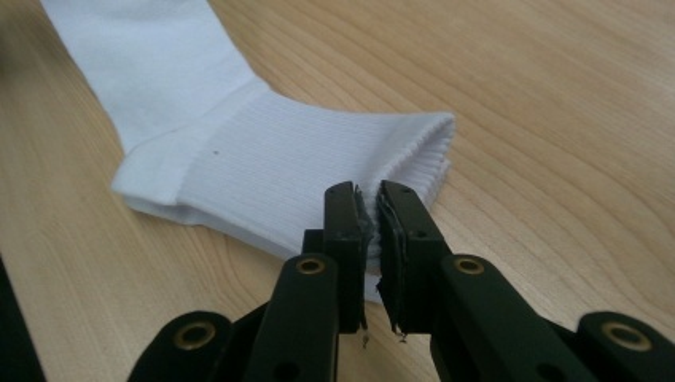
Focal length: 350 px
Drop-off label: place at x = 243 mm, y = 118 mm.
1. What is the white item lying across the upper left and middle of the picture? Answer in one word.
Sock
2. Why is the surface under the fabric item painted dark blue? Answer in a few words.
It isn't blue; it's light brown wood grain.
3. Quick one: depth of the surface at (362,187)? Answer in a sentence.
In camera coordinates, the surface at (362,187) has a depth of 117 millimetres.
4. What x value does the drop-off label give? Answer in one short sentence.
The x value is 243 mm.
5. Not the pixel distance, the real one: how far is the sock @ (263,159) from the surface at (465,280)? Answer in a sentence.
A string stretched from the sock @ (263,159) to the surface at (465,280) would measure 106 millimetres.
6. From the camera's point of view, which is nearer: the surface at (136,301) or the surface at (465,280)? Answer in a sentence.
Of the surface at (136,301) and the surface at (465,280), the camera is closer to the surface at (465,280).
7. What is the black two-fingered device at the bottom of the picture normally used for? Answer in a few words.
Gripping and picking things up
8. Find the distance between the sock @ (263,159) and the camera. Tell me briefly.
The sock @ (263,159) sits 150 millimetres from the camera.
